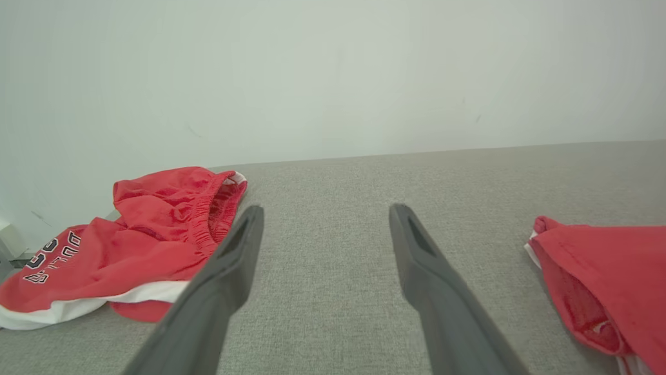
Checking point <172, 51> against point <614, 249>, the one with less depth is point <614, 249>.
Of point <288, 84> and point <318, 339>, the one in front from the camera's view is point <318, 339>.
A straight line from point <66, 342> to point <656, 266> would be 43 cm long.
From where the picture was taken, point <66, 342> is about 23 cm away.
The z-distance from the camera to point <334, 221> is 32 cm.
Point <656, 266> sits 20 cm from the camera.
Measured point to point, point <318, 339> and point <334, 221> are 13 cm apart.
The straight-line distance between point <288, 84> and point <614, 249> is 54 cm.
